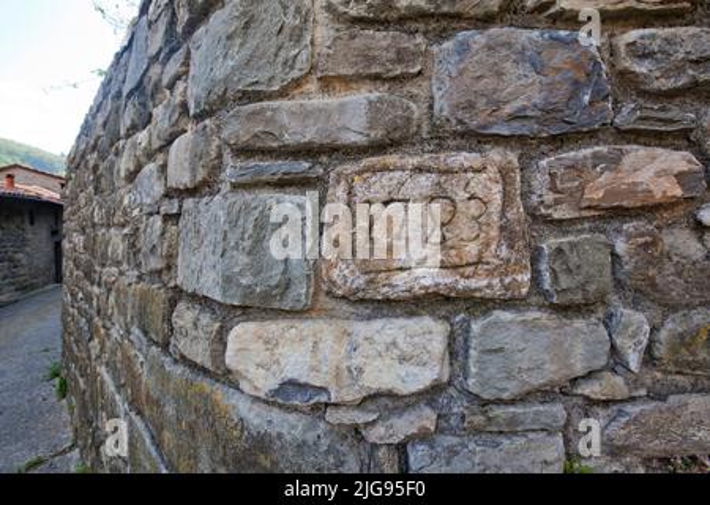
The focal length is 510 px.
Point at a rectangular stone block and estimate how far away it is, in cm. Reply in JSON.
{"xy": [237, 428], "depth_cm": 117.1}
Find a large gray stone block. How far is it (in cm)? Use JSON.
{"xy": [240, 253], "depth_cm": 115.0}
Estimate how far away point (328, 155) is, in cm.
113.6
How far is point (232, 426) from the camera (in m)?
1.181
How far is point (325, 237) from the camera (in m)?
1.117
